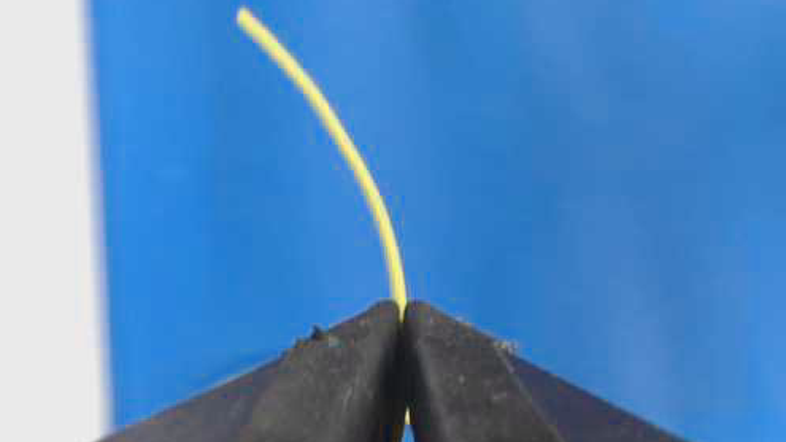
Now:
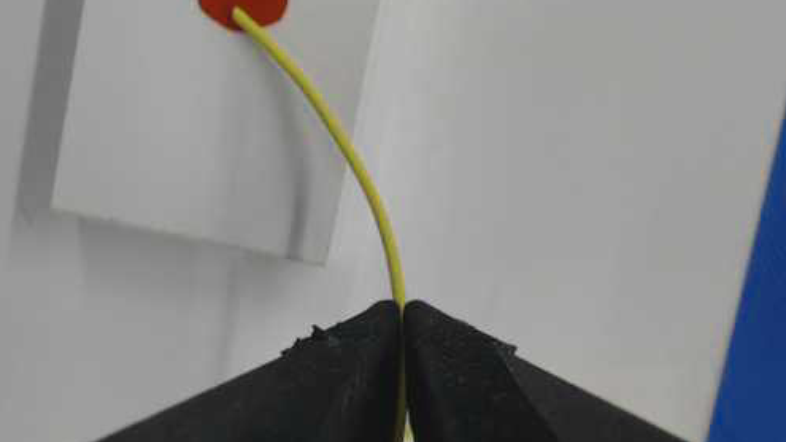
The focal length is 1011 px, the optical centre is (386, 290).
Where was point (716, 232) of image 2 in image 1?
[84, 312]
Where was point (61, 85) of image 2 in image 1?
out of view
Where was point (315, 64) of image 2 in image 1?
out of view
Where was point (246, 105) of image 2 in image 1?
out of view
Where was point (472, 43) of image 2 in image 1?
out of view
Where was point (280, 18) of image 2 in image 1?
out of view
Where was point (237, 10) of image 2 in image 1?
out of view
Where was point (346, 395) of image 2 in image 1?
on the gripper
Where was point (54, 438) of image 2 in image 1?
out of view
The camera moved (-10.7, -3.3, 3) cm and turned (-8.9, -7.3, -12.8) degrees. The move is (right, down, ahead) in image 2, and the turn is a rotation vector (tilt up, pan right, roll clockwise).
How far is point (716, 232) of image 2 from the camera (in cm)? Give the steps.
Match in image 1: (84, 312)
Lens distortion: small
Corrected for the turn = (84, 312) rotated by (8.9, 7.3, 12.8) degrees = (236, 104)
Parallax in x = 236 - 716 = -480 px
Pixels from centre = 236 - 386 = -150 px
Depth = (focal length · move right - pixels from centre · move ahead) / parallax = (1011 · (-10.7) - (-150) · 3) / (-480) = (-10817.7 - (-450)) / (-480) = -10367.7 / (-480) = 21.6 cm
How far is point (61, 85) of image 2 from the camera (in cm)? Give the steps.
Match in image 1: out of view, so can't triangulate
Depth ≈ 20.3 cm
